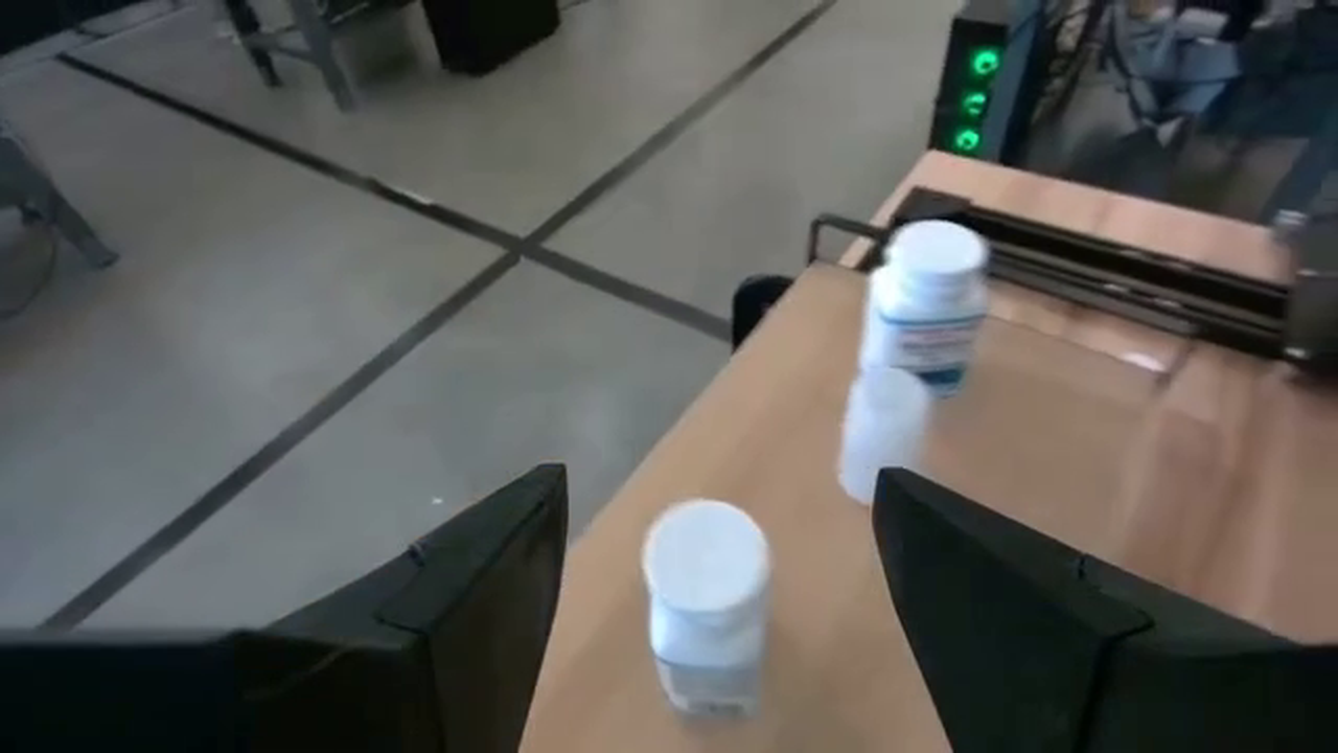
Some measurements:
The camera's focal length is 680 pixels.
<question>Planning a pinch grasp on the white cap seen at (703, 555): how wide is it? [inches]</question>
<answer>approx. 1.5 inches</answer>
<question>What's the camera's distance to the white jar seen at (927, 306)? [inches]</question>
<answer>approx. 12.0 inches</answer>
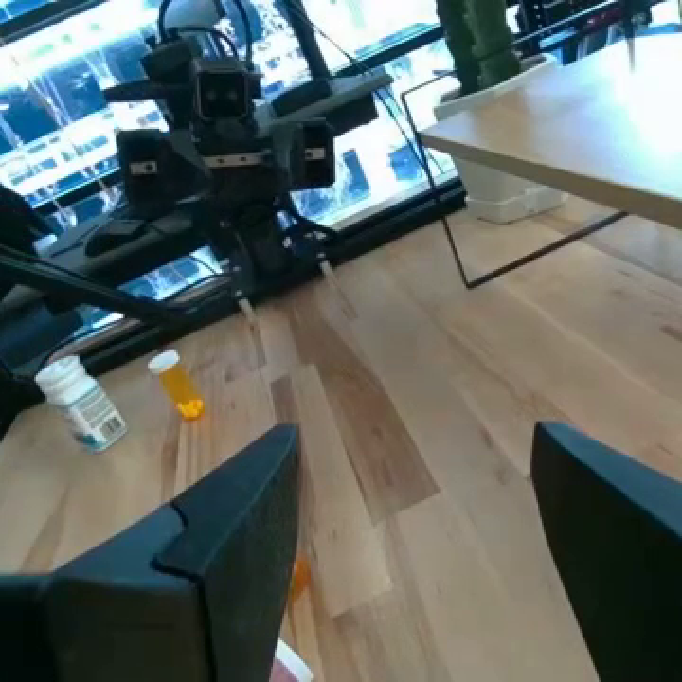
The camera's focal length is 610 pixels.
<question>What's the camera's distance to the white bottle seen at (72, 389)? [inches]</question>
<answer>approx. 21.0 inches</answer>
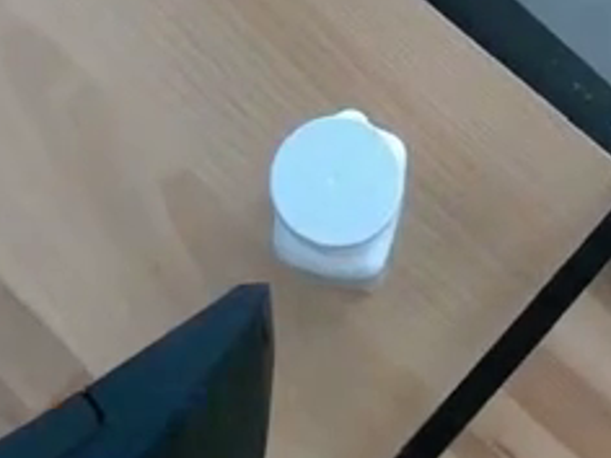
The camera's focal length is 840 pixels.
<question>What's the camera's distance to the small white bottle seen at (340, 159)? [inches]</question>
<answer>approx. 9.6 inches</answer>
